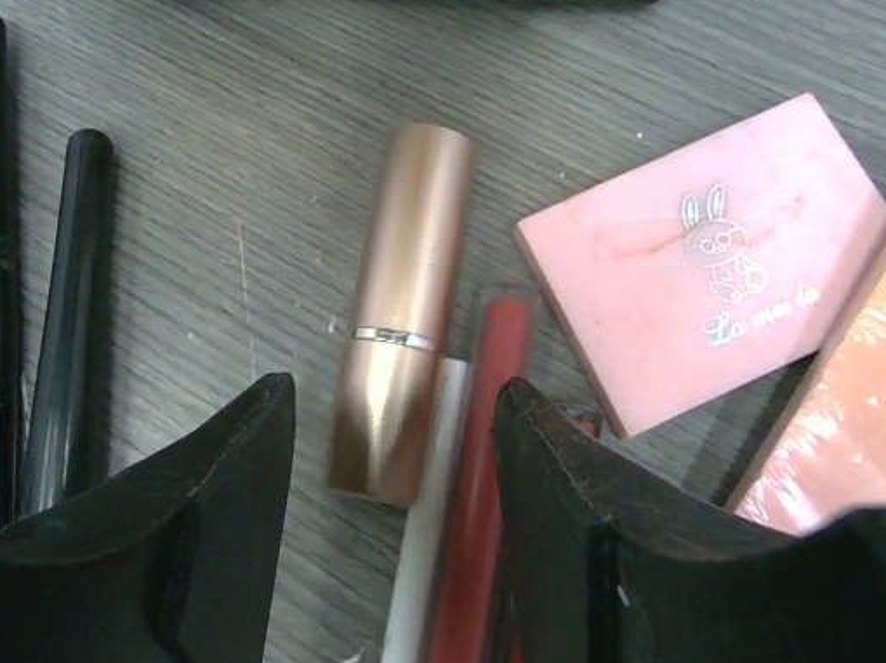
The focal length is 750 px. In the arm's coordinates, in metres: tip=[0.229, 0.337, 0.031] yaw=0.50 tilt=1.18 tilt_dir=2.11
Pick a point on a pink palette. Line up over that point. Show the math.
Pink palette: at (702, 259)
Where the gripper would land: (390, 396)
Gap right in the picture ~ 0.066 m
Gap up in the picture ~ 0.029 m
Picture right, in the arm's axes = (cos(yaw), sin(yaw)) = (cos(0.50), sin(0.50)) = (0.878, 0.479)
Picture up, in the arm's axes = (-sin(yaw), cos(yaw)) = (-0.479, 0.878)
Move = gap right * picture right + gap up * picture up = 0.066 * (0.878, 0.479) + 0.029 * (-0.479, 0.878) = (0.044, 0.057) m
Goal = tip + move = (0.229, 0.337) + (0.044, 0.057) = (0.273, 0.394) m
Length of the move = sqrt(0.044**2 + 0.057**2) = 0.072 m
Lined up before moving (within 0.02 m)? 0.072 >= 0.02, so no
